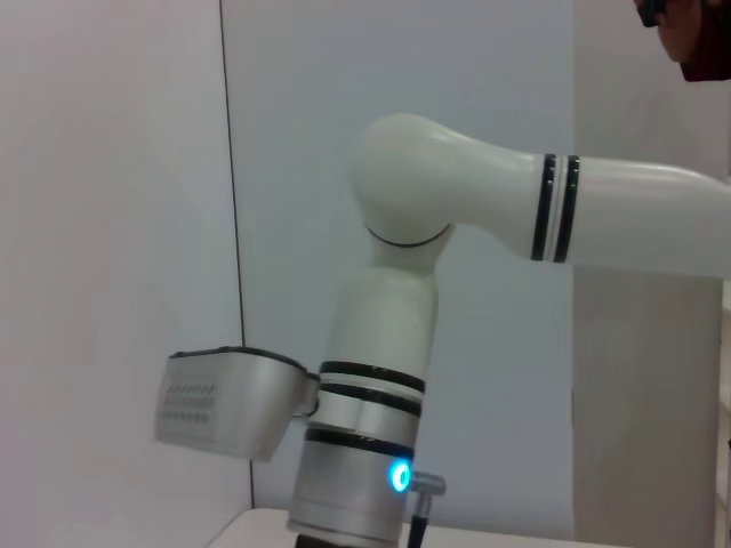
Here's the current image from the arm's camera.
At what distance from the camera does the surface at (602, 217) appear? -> Roughly 344 mm from the viewpoint.
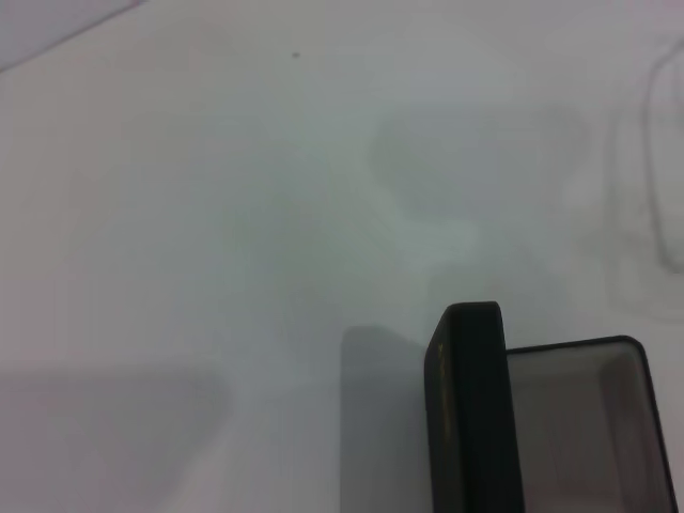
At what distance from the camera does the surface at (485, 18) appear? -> Roughly 318 mm from the viewpoint.
